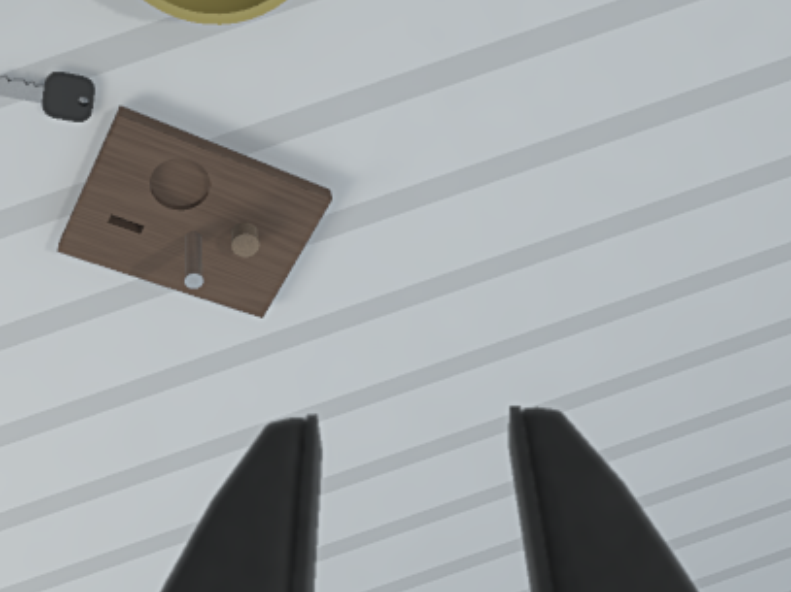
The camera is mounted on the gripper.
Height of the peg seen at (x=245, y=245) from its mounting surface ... 1 centimetre
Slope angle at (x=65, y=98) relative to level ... 0 deg
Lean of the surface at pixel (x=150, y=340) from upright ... 90 deg
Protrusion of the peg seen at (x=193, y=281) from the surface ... 3 centimetres
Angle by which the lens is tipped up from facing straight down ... 38 deg
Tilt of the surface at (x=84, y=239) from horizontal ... 0 deg
